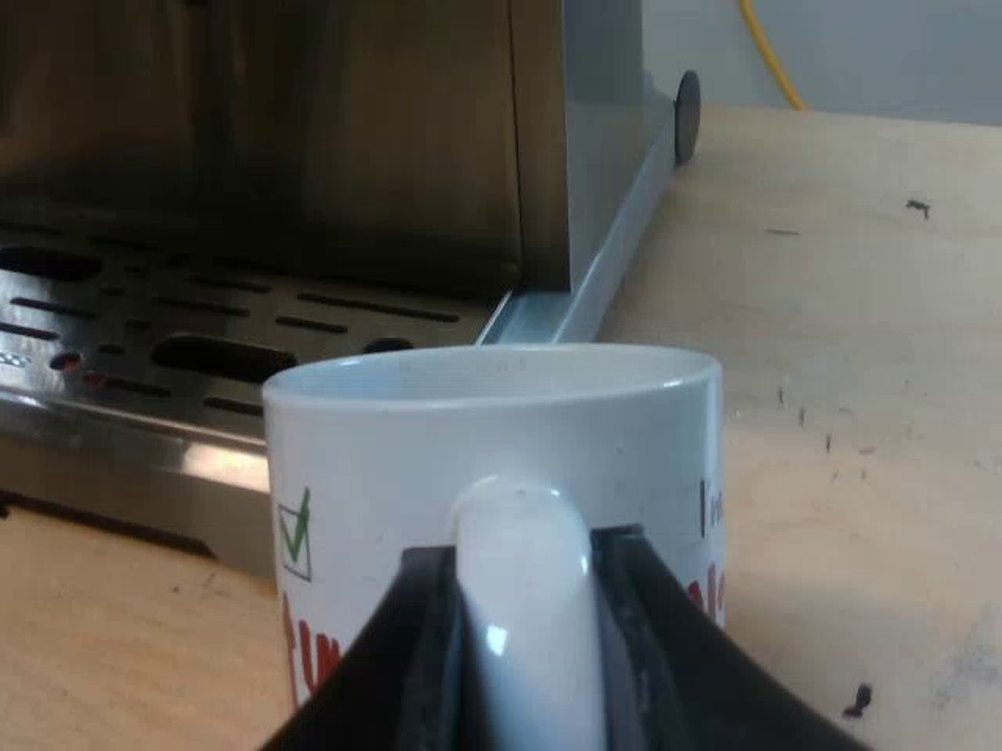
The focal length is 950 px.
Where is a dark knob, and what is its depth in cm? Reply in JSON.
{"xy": [688, 94], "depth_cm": 52.7}
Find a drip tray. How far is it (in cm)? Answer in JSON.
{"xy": [235, 360], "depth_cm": 35.2}
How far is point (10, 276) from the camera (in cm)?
39.8
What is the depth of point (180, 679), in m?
0.310
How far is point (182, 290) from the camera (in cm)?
38.3
